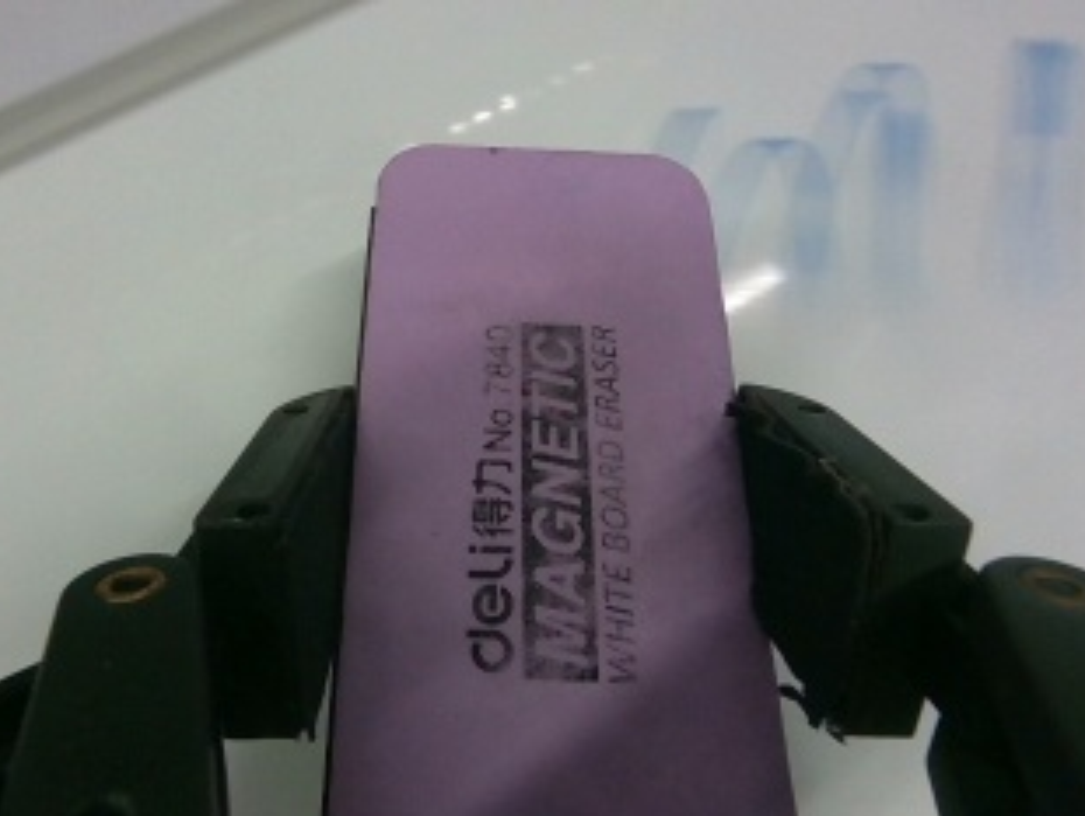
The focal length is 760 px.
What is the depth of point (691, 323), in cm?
9.5
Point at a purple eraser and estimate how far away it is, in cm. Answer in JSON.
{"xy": [558, 705], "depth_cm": 7.6}
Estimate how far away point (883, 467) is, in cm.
7.4
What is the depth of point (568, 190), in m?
0.103
